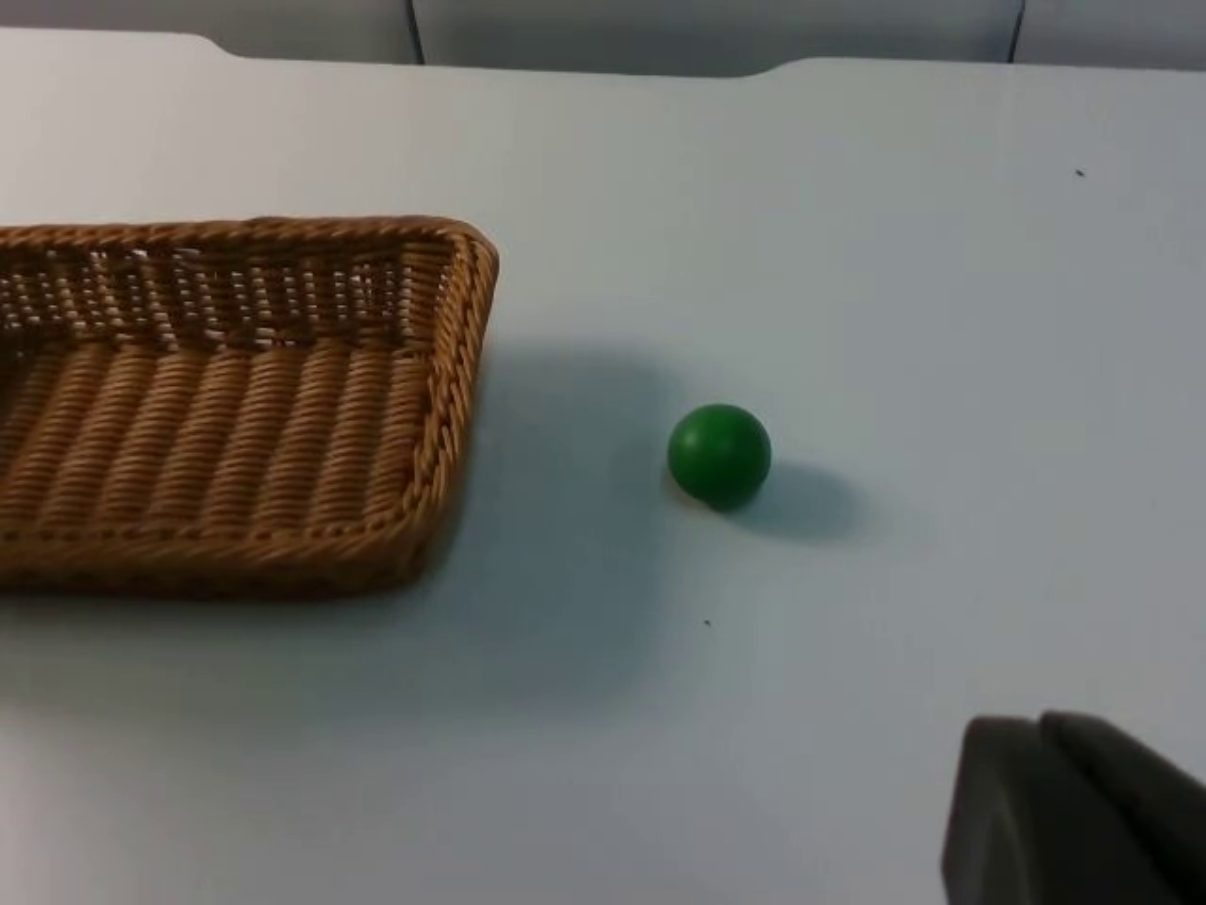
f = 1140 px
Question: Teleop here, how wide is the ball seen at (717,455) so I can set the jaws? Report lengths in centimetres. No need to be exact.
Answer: 4 centimetres.

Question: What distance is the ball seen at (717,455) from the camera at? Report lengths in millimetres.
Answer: 478 millimetres.

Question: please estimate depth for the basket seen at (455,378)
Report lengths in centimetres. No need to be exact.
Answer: 50 centimetres.

